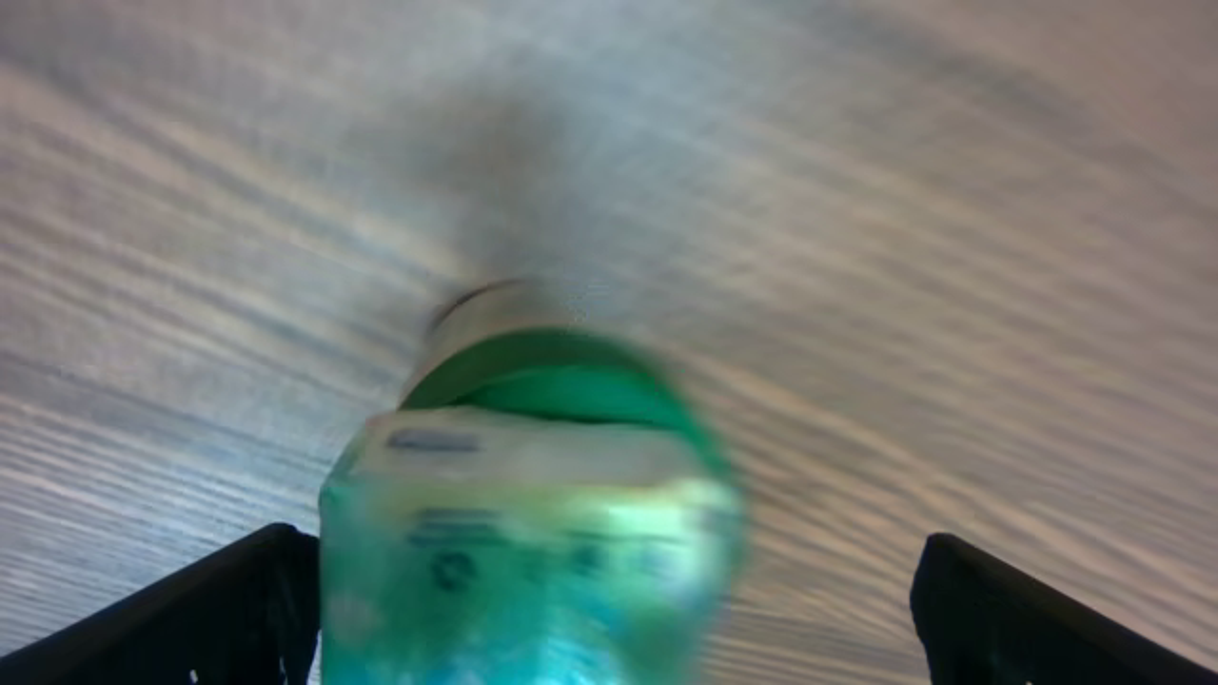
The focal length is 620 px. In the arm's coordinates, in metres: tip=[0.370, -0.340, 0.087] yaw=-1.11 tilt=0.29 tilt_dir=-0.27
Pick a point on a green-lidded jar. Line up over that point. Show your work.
Green-lidded jar: pixel (535, 510)
Spot straight below the gripper: (604, 562)
Offset right in the image ~ -0.012 m
Offset up in the image ~ 0.018 m
Image right, in the arm's axes = (cos(yaw), sin(yaw)) = (cos(-1.11), sin(-1.11)) = (0.445, -0.896)
Image up, in the arm's axes = (-sin(yaw), cos(yaw)) = (0.896, 0.445)
Move = offset right * image right + offset up * image up = -0.012 * (0.445, -0.896) + 0.018 * (0.896, 0.445) = (0.011, 0.019) m
Goal = tip + move = (0.370, -0.340) + (0.011, 0.019) = (0.381, -0.321) m
Distance to move = sqrt(0.011**2 + 0.019**2) = 0.022 m
Already lined up (within 0.02 m)? 0.022 >= 0.02, so no
